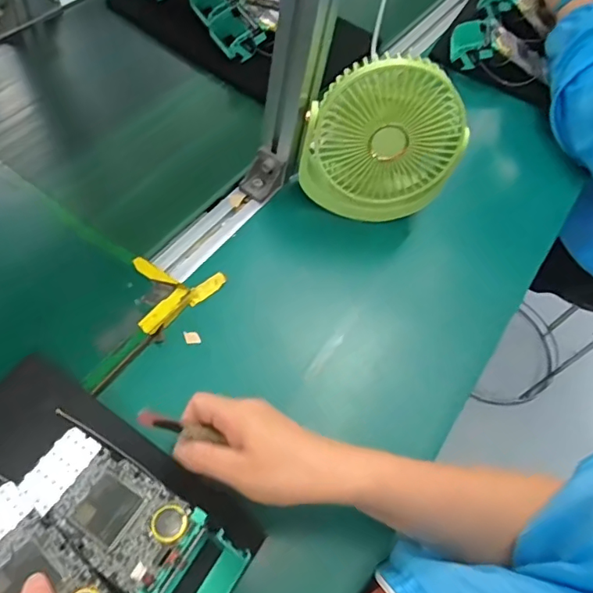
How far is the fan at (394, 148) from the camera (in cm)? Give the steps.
Opposite edges: (304, 137), (469, 137)
Actual size ≈ 17.6 cm
Size in the image = 469 − 304 = 165 px
Focal length ≈ 510 px
Depth = focal length × actual size ÷ size in the image = 510 × 17.6 ÷ 165 = 54.4 cm
